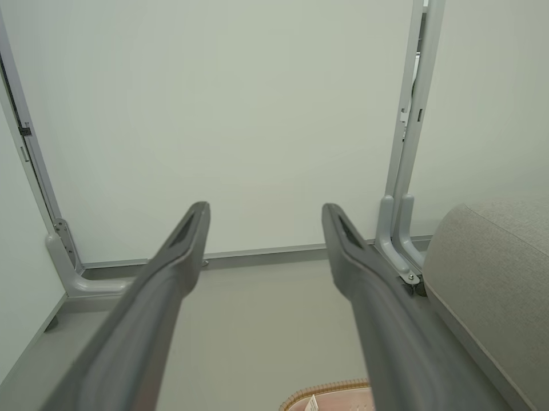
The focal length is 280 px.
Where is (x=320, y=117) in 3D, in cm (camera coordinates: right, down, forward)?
(12.3, -23.6, 75.4)

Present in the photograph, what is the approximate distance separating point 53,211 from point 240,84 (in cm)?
61.0

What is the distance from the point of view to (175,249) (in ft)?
0.269

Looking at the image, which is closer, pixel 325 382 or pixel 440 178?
pixel 325 382

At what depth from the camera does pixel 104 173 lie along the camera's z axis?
28.19 inches

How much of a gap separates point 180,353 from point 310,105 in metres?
0.694

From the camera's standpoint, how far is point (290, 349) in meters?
0.676

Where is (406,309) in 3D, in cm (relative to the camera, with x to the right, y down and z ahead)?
(3.2, 2.5, 7.0)

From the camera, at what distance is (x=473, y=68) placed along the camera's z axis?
761mm

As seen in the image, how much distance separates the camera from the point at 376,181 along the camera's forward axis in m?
0.866

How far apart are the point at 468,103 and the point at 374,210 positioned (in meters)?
0.397

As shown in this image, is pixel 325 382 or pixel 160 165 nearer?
pixel 325 382

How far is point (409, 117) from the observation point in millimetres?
800

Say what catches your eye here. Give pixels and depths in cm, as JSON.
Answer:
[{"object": "seat", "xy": [532, 286], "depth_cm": 45.6}]

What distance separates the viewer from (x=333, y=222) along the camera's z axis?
99 millimetres

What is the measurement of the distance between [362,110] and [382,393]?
0.792 m

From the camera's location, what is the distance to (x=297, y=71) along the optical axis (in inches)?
27.31

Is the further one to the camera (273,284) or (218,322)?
(273,284)
